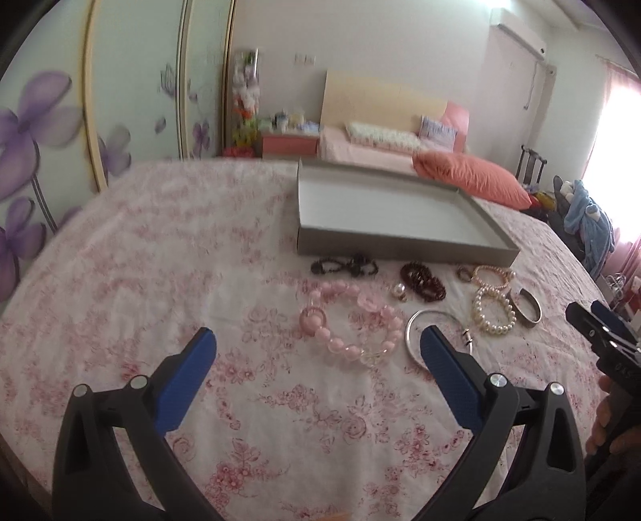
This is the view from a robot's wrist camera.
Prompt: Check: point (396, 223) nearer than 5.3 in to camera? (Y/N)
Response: N

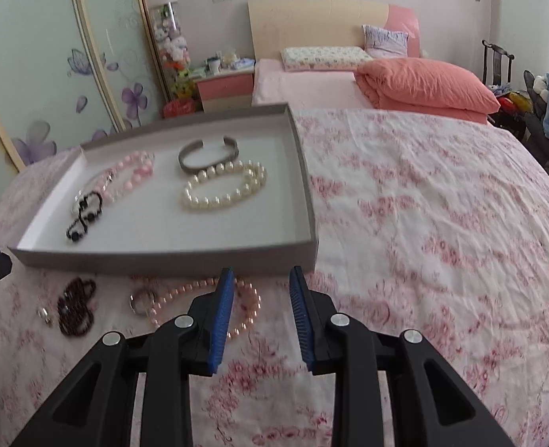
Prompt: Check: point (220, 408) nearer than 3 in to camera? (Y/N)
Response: N

